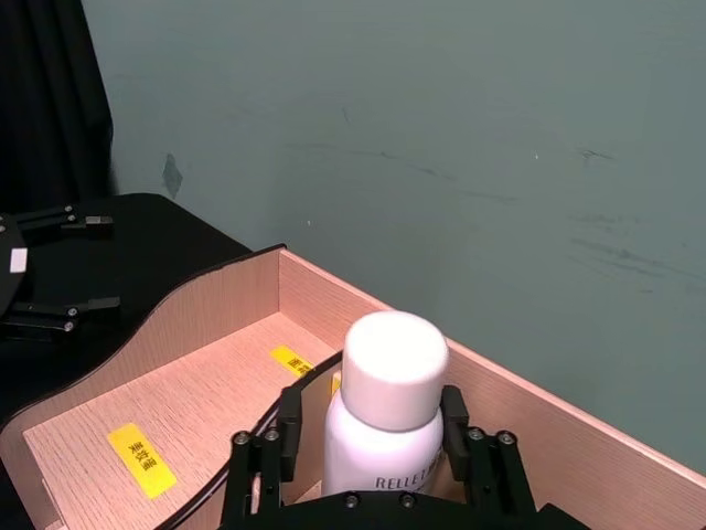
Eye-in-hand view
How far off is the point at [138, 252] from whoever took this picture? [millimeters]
Roughly 578 mm.
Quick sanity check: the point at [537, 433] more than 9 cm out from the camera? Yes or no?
Yes
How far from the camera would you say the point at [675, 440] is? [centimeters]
Close to 30.2 cm.
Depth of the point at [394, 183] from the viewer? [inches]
Roughly 16.0 in.
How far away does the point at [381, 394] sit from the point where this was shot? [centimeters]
The point at [381, 394] sits about 13.5 cm away.
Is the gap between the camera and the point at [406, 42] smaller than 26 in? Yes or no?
Yes
